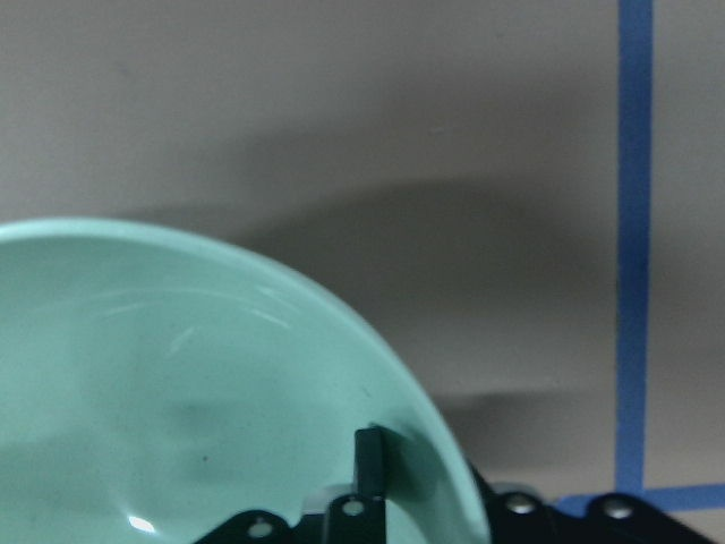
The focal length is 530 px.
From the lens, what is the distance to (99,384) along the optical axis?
0.537 ft

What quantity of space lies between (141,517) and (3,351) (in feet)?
0.221

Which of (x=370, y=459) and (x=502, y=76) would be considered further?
(x=502, y=76)

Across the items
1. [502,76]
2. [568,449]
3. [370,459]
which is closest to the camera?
[370,459]

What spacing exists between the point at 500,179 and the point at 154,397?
4.97 inches

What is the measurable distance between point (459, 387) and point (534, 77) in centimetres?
9.7

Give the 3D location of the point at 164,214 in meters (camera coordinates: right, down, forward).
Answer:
(-0.062, -0.018, 0.161)

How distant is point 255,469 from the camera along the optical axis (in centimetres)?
16.8

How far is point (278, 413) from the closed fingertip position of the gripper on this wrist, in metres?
0.043

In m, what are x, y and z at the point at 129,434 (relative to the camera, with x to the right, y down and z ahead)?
(-0.075, 0.051, 0.167)

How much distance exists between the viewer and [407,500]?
123 mm

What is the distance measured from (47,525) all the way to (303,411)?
3.45 inches

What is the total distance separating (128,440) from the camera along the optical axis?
16.7cm

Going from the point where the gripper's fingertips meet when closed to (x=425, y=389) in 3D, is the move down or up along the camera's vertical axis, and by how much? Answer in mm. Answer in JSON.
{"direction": "up", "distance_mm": 20}

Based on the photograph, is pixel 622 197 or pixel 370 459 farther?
pixel 622 197

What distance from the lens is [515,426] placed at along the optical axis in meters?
0.174

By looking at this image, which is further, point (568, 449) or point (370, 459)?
point (568, 449)

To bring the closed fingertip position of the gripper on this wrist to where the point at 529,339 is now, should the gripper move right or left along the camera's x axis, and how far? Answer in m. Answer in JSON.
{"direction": "right", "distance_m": 0.040}

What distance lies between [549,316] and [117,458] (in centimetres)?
14.5

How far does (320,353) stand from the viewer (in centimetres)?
16.1

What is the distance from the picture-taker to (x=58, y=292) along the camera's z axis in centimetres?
15.5

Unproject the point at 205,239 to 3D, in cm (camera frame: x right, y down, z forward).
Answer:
(-4.8, -1.0, 15.6)

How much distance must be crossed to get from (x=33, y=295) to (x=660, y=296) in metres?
0.190

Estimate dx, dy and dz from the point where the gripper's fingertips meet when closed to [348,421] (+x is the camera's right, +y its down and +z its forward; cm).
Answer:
(-1.8, -1.3, 0.1)

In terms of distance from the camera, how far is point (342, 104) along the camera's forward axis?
6.07 inches

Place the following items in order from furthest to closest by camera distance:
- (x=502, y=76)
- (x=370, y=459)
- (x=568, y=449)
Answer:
1. (x=568, y=449)
2. (x=502, y=76)
3. (x=370, y=459)

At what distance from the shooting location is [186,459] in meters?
0.168
